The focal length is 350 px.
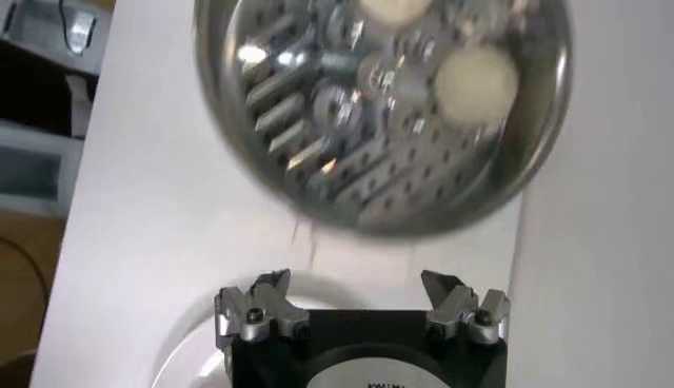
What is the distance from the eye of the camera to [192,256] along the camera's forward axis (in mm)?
439

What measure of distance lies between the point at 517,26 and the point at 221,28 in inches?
10.64

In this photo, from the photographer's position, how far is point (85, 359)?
1.365 feet

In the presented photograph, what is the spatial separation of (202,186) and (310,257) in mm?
168

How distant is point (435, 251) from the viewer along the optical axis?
0.488 metres

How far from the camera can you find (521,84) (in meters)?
0.316

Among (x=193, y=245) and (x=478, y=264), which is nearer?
(x=193, y=245)

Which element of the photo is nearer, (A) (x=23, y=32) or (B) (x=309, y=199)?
(B) (x=309, y=199)

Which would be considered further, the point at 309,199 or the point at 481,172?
the point at 481,172

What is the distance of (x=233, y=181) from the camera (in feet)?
1.479

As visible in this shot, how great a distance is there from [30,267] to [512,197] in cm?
138.5

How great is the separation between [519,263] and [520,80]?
294mm

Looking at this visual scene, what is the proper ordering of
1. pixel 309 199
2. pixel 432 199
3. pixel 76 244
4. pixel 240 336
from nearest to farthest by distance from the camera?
1. pixel 240 336
2. pixel 309 199
3. pixel 432 199
4. pixel 76 244

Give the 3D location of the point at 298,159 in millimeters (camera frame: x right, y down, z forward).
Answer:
(-39, -33, 316)

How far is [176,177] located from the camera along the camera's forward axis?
44.0cm

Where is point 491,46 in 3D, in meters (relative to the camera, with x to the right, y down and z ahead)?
(0.142, -0.140, 0.322)

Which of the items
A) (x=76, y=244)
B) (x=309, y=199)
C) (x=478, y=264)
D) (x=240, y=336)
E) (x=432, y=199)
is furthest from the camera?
(x=478, y=264)

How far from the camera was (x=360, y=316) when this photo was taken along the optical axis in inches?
6.33

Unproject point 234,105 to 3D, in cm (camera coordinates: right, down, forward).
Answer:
(-9.3, -7.8, 30.0)

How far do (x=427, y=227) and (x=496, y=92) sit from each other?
13.6cm

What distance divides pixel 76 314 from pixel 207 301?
15.4cm

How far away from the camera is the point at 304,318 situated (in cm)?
15.1

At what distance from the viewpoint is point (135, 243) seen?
43.0 centimetres
